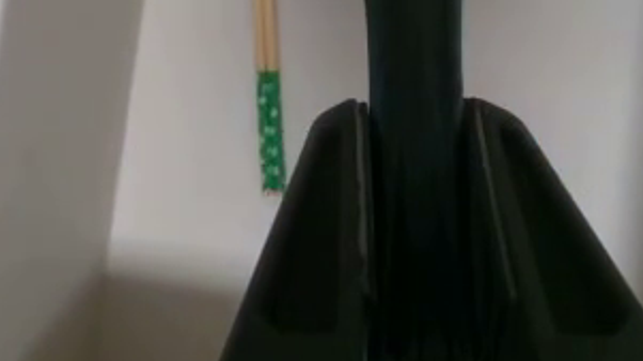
Prompt: Is the surface at (204,229) or is the surface at (39,270) the farther one from the camera?
(A) the surface at (204,229) (B) the surface at (39,270)
Response: A

Prompt: distance from camera to the surface at (637,208)?
(A) 39.5 cm (B) 83.9 cm
Response: A

Prompt: In this picture, how far from the camera is the surface at (609,7)?
(A) 17.8 cm (B) 8.2 cm (C) 38.8 cm (D) 84.5 cm
Response: C

Prompt: Length of the straight line joining the surface at (39,270) and the surface at (45,238)?
Response: 1.6 cm

